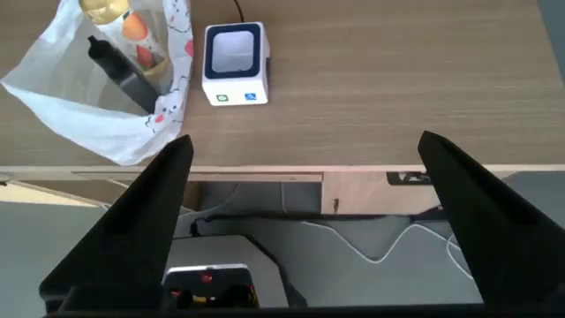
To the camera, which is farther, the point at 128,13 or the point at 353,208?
the point at 353,208

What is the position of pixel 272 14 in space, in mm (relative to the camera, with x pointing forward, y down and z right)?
(527, -262, -20)

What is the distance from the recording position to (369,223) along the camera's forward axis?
3.593 ft

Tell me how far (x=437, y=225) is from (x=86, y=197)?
48.23 inches

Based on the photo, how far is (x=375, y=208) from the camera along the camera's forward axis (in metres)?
0.88

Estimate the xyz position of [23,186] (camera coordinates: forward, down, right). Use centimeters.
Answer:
(83.6, 8.5, -75.9)

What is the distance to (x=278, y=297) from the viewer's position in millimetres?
858

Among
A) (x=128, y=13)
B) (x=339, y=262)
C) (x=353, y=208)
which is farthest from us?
(x=339, y=262)

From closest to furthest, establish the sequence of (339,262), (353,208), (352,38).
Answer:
(352,38)
(353,208)
(339,262)

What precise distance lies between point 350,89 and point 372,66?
2.17 inches

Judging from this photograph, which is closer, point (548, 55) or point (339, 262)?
point (548, 55)

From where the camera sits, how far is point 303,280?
105.4cm

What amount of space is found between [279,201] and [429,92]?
760 millimetres

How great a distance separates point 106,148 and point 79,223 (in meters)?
1.02

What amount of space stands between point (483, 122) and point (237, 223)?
35.37 inches

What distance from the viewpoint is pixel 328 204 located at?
0.79m

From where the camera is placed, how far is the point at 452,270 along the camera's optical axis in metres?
1.02

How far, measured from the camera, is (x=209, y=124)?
0.46 m

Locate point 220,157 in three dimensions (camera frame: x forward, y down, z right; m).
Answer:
(0.442, 0.000, -0.096)

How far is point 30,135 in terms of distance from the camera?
1.604 ft

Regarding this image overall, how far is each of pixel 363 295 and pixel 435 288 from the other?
0.826 ft

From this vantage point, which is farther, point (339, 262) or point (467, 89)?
point (339, 262)

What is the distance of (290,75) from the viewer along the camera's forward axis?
47.9cm
